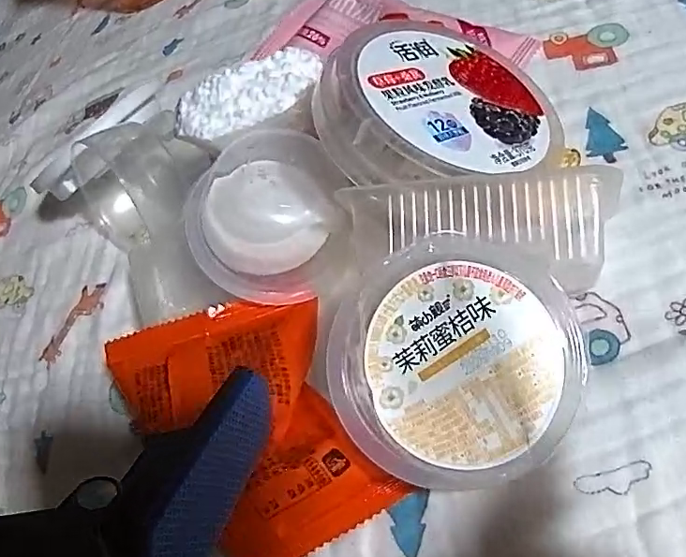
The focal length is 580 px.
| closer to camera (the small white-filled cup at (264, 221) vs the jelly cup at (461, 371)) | the jelly cup |
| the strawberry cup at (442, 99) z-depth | 0.185 m |
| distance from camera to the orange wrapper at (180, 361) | 0.195 m |
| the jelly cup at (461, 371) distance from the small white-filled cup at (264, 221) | 0.094 m |
